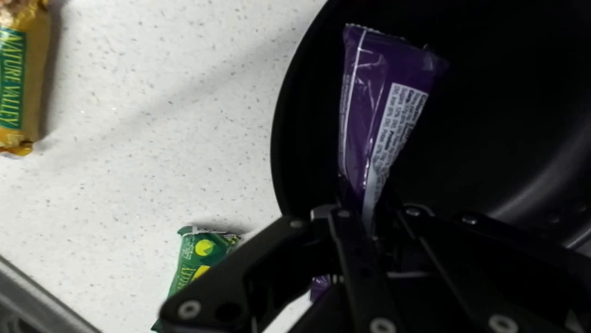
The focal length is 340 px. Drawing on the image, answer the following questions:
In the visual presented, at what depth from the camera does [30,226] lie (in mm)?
284

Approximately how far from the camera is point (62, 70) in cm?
23.1

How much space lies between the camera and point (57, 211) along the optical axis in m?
0.28

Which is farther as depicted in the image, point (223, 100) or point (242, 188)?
point (242, 188)

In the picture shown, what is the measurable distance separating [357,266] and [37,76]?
0.784ft

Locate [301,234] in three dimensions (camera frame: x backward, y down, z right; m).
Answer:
(-0.116, 0.025, 0.001)

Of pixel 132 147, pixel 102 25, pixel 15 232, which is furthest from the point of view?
pixel 15 232

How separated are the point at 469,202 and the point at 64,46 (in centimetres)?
34.3

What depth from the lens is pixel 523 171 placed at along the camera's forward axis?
298mm

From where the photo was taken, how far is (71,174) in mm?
266

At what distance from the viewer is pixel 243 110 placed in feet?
0.84

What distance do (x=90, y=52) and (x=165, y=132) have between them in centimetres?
7.1

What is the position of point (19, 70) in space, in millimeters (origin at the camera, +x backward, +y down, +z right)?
(-206, -56, -171)

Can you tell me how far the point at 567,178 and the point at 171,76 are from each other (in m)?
0.33

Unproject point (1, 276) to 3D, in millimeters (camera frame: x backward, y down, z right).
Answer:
(-304, 103, -268)

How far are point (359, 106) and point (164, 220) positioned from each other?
0.23 meters

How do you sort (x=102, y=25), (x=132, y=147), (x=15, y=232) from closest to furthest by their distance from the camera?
(x=102, y=25) < (x=132, y=147) < (x=15, y=232)

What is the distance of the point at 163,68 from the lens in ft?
0.78

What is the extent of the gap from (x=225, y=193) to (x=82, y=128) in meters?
0.12

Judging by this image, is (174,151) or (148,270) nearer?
(174,151)

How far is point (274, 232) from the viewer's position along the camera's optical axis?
11.6cm

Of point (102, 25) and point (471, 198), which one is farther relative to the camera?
point (471, 198)

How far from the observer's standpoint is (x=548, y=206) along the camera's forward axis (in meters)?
0.29
